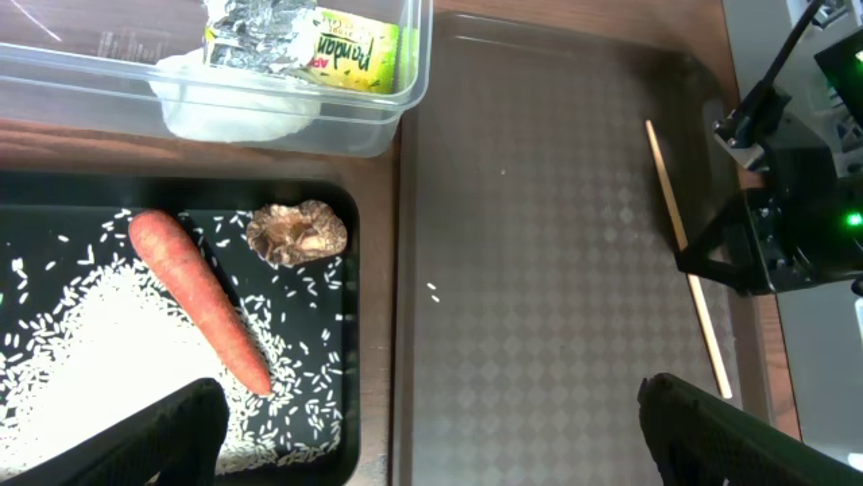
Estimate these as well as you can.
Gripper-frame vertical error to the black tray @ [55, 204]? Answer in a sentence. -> Move the gripper 0.028 m down.
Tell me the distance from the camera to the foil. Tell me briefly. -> 0.272 m from the camera.
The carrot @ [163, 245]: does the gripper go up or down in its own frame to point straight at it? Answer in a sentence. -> Move the gripper down.
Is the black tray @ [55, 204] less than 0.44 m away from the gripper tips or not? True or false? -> true
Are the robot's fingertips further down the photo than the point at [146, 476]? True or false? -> False.
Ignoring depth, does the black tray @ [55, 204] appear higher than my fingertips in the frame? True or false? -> True.
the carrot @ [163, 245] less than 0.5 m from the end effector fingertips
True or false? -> true
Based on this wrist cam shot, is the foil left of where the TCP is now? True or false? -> true
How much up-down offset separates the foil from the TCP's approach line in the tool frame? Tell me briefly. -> About 0.071 m up.
